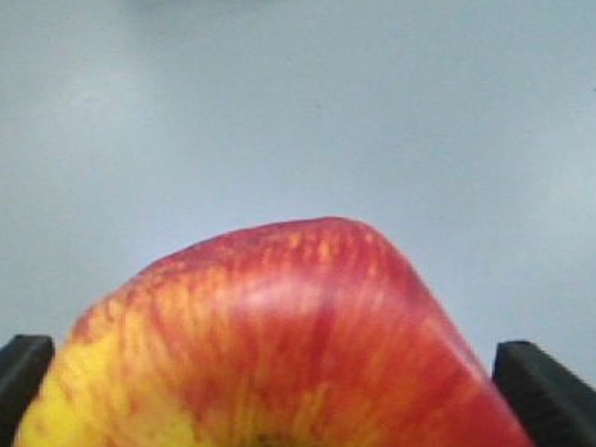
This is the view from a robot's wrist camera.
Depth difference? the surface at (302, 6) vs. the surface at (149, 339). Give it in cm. 132.1 centimetres.
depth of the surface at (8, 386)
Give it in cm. 10.1 centimetres.
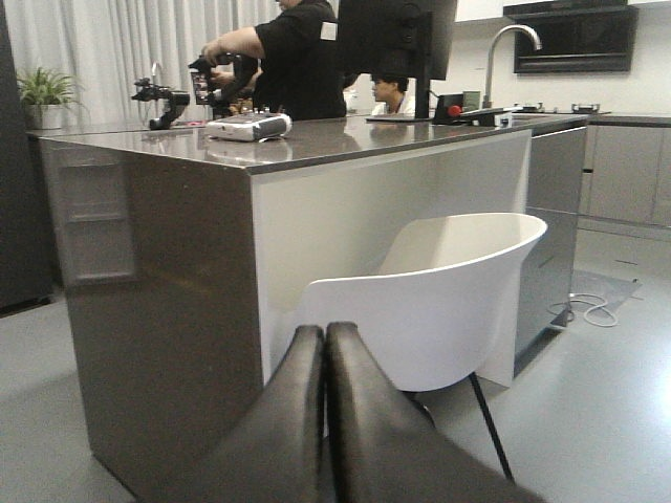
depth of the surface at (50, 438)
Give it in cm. 160.3 centimetres.
